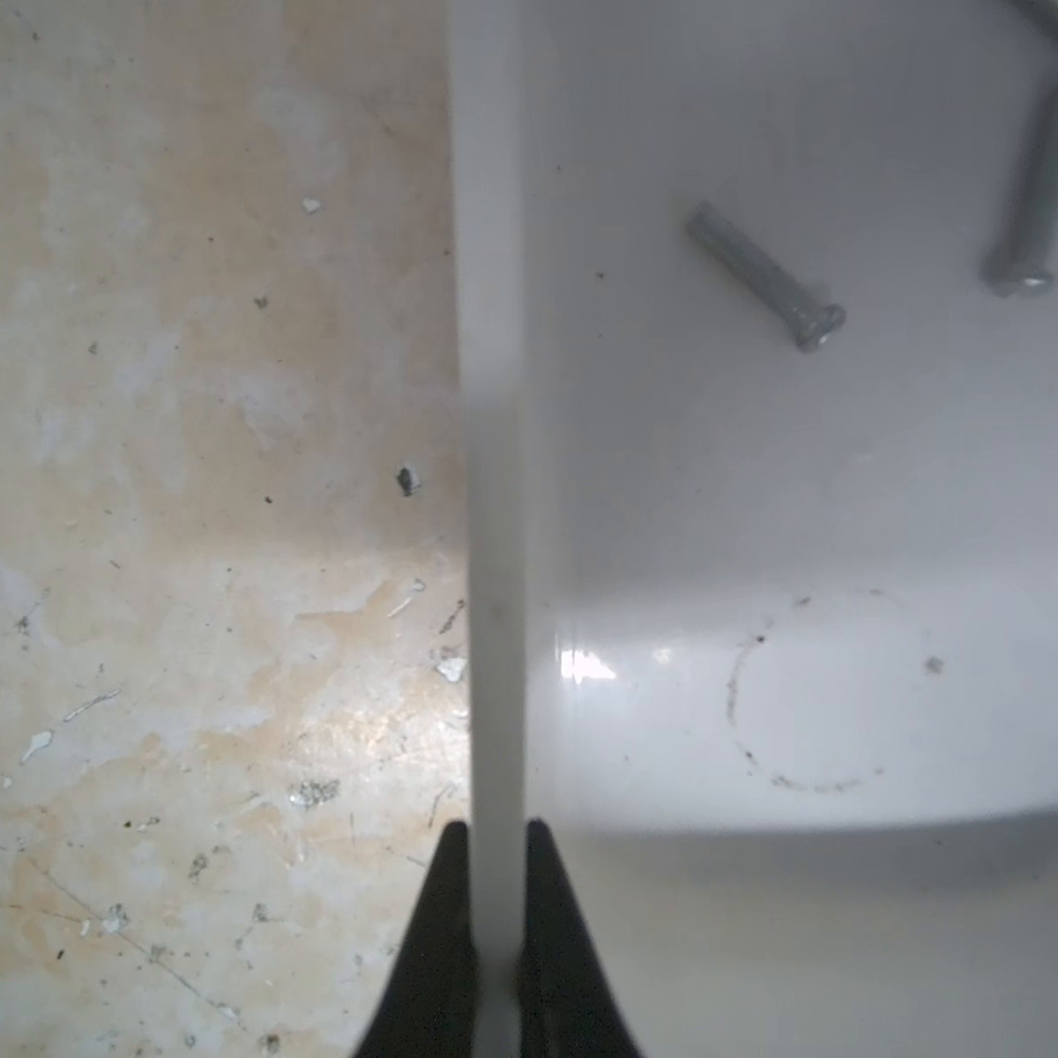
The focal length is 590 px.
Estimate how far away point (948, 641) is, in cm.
13.0
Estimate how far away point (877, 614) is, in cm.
13.0
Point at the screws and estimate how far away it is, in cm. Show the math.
Position in the image: (767, 281)
Opposite edges: (687, 222), (829, 334)
Size in the image = sqrt((829 - 687)^2 + (334 - 222)^2) = 181 px
Actual size ≈ 3.6 cm
Distance = focal length * actual size / size in the image = 590 * 3.6 / 181 = 11.7 cm
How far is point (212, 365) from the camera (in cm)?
14.2
